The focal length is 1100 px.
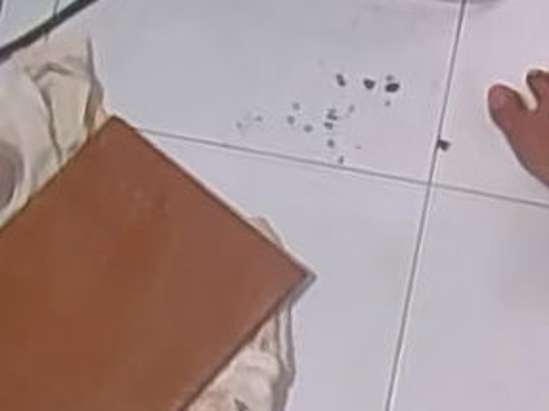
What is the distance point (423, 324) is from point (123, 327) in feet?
0.91

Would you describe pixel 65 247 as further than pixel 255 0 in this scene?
No

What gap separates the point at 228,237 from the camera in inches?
40.33

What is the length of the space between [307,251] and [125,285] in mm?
171

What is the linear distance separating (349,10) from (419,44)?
79 millimetres

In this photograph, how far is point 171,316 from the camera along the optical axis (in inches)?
39.01

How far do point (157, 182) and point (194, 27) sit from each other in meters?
0.17

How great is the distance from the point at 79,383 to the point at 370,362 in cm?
26.3

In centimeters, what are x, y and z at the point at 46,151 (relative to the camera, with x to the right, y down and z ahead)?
(-21.6, -5.0, 105.2)

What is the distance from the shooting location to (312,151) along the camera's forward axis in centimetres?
106.8

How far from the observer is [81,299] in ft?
3.27

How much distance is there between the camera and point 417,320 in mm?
1012

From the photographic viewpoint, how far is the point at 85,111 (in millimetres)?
1071

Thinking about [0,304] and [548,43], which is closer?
[0,304]

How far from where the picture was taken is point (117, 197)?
103.6 centimetres

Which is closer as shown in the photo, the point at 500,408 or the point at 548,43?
the point at 500,408

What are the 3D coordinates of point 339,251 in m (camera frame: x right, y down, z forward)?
(0.061, 0.043, 1.026)

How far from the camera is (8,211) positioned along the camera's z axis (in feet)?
3.38

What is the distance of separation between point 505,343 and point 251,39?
0.39 meters

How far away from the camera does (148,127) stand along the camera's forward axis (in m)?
1.07

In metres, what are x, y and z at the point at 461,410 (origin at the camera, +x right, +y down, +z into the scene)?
(0.172, 0.188, 0.995)
